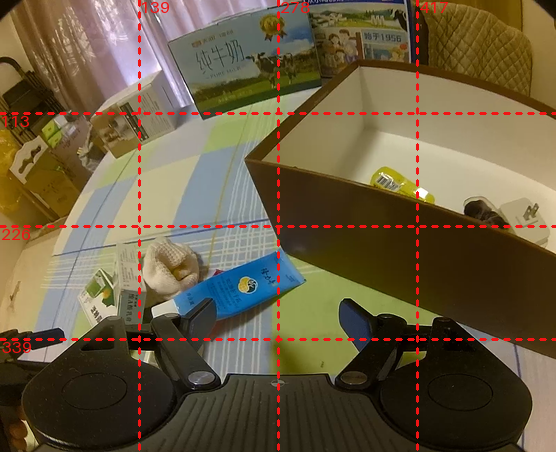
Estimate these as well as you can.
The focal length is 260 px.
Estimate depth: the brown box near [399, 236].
~14.4 centimetres
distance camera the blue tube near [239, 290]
~23.2 centimetres
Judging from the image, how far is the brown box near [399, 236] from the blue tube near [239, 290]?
~14.6 centimetres
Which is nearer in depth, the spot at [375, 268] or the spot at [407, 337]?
The spot at [407, 337]
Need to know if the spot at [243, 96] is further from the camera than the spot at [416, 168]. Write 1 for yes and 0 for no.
1
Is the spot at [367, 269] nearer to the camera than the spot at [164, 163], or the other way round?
The spot at [367, 269]
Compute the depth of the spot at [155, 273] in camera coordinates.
~22.7 centimetres
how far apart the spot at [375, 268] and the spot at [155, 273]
~19.4 centimetres
